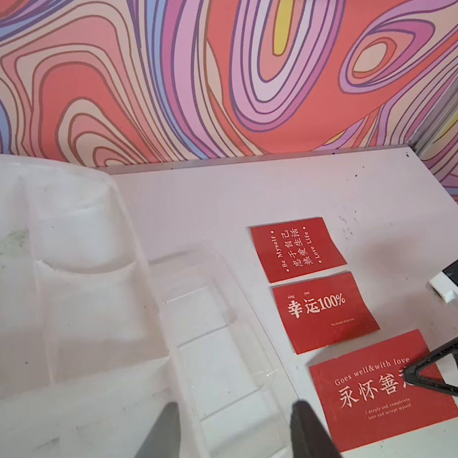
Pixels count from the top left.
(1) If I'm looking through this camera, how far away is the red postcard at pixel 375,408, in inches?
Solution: 16.9 in
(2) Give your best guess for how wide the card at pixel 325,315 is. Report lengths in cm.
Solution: 9.2 cm
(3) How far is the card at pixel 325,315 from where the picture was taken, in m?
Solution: 0.491 m
